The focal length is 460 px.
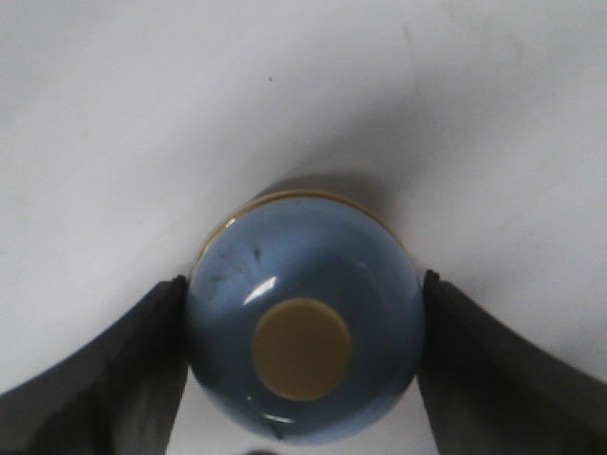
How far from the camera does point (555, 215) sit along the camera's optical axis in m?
0.146

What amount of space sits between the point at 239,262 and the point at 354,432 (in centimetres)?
4.4

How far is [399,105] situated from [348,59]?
0.022 meters

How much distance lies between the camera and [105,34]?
0.148 meters

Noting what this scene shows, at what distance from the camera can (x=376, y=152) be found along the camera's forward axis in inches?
5.77

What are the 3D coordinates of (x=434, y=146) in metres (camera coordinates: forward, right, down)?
(0.147, 0.041, -0.019)

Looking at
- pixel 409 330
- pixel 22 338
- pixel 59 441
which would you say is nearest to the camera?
pixel 59 441

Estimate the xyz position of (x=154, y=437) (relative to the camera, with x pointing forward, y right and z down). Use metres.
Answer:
(0.094, -0.030, 0.046)

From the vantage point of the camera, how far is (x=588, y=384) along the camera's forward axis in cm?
7.1

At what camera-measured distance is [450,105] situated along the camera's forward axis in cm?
14.7

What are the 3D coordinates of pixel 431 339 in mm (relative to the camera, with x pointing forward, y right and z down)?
(106, 29, 30)

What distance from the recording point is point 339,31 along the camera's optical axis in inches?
5.83

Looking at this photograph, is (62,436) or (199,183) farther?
(199,183)

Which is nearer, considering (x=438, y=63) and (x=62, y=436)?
(x=62, y=436)

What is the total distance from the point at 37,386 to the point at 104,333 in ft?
0.059

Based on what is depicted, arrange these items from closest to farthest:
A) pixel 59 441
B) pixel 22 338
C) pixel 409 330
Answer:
pixel 59 441 → pixel 409 330 → pixel 22 338

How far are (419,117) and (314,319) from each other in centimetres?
8.3

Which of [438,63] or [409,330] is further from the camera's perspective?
[438,63]

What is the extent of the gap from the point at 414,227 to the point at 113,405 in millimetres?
99

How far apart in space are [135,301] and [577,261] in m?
0.137

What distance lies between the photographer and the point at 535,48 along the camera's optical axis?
148 mm

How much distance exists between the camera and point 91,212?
146 millimetres

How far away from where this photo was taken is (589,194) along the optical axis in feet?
0.479
